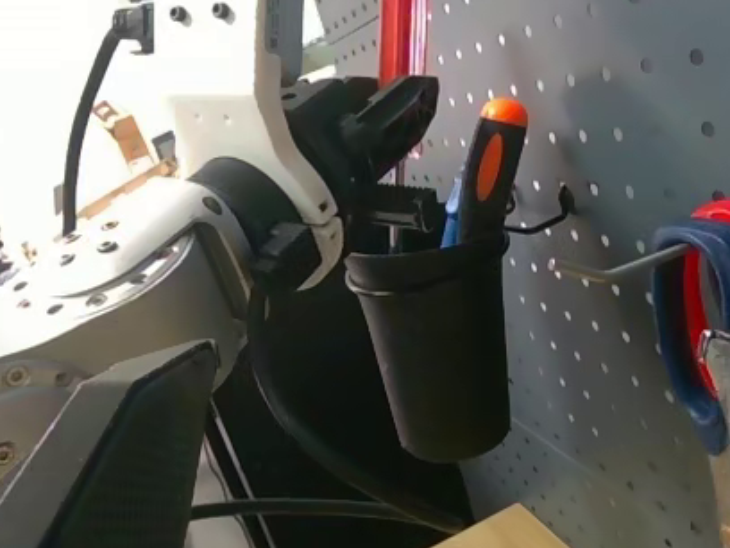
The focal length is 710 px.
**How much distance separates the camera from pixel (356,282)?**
32.1cm

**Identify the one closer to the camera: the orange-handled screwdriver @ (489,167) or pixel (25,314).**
pixel (25,314)

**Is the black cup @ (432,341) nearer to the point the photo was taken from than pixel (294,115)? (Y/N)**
N

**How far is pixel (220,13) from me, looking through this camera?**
21.6cm

